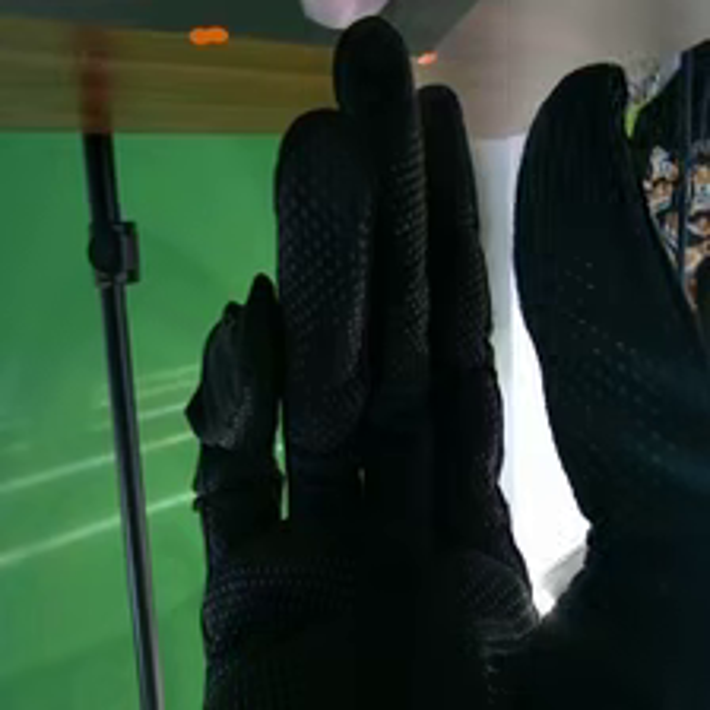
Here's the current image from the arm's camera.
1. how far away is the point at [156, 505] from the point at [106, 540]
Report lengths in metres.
about 0.152 metres
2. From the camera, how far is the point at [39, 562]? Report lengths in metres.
about 0.957 metres
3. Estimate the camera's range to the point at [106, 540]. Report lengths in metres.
about 1.018 metres
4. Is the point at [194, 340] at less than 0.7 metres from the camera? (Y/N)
N
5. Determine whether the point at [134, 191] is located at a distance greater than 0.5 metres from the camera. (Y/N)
Y
